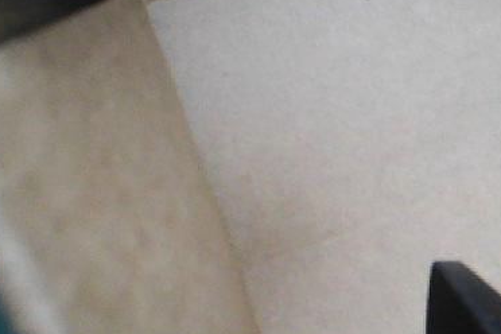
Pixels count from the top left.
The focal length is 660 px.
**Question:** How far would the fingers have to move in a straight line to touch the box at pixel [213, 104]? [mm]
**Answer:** 72

